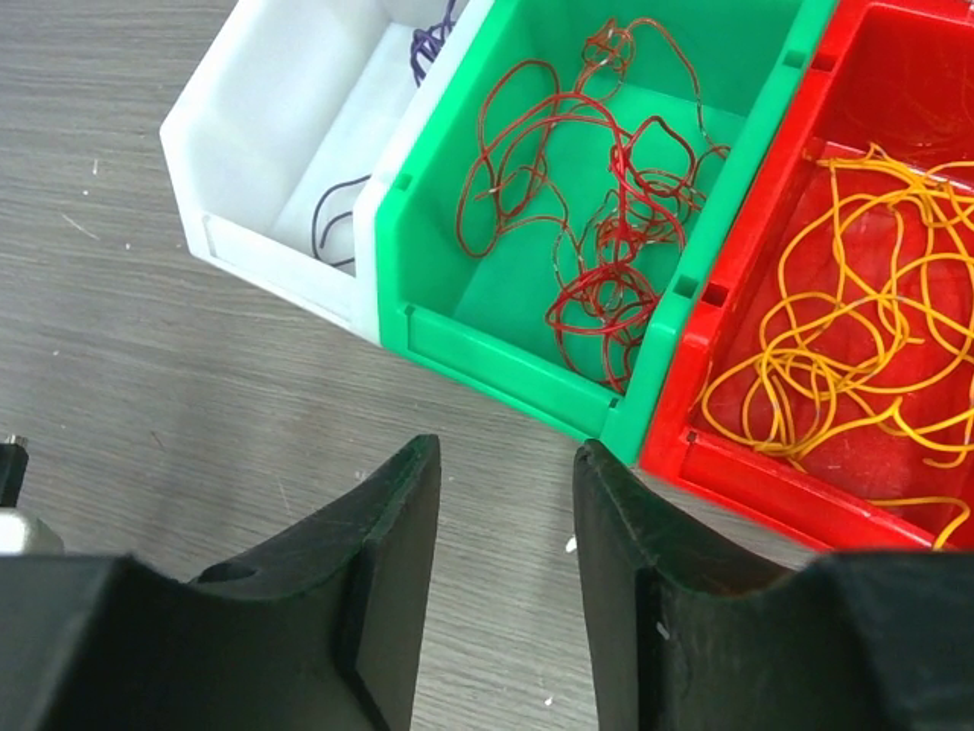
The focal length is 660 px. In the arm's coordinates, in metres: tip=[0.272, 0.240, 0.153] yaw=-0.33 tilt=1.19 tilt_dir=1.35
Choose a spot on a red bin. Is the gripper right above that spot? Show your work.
Red bin: pixel (942, 82)
Spot straight below the gripper: (594, 511)
Offset right in the image: about 0.141 m
Offset up in the image: about 0.142 m
Image right, in the arm's axes = (cos(yaw), sin(yaw)) = (cos(-0.33), sin(-0.33)) = (0.946, -0.324)
Image up, in the arm's axes = (-sin(yaw), cos(yaw)) = (0.324, 0.946)
Move = offset right * image right + offset up * image up = 0.141 * (0.946, -0.324) + 0.142 * (0.324, 0.946) = (0.179, 0.089) m
New position = tip + move = (0.272, 0.240) + (0.179, 0.089) = (0.451, 0.329) m
Length of the move = sqrt(0.179^2 + 0.089^2) = 0.200 m
Lined up (within 0.02 m)? 0.200 >= 0.02, so no
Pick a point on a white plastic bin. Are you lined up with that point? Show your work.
White plastic bin: pixel (302, 110)
Spot straight below the gripper: (594, 511)
Offset right in the image: about -0.133 m
Offset up in the image: about 0.197 m
Image right, in the arm's axes = (cos(yaw), sin(yaw)) = (cos(-0.33), sin(-0.33)) = (0.946, -0.324)
Image up, in the arm's axes = (-sin(yaw), cos(yaw)) = (0.324, 0.946)
Move = offset right * image right + offset up * image up = -0.133 * (0.946, -0.324) + 0.197 * (0.324, 0.946) = (-0.062, 0.229) m
New position = tip + move = (0.272, 0.240) + (-0.062, 0.229) = (0.210, 0.469) m
Length of the move = sqrt((-0.062)^2 + 0.229^2) = 0.237 m
Lined up (within 0.02 m)? 0.237 >= 0.02, so no
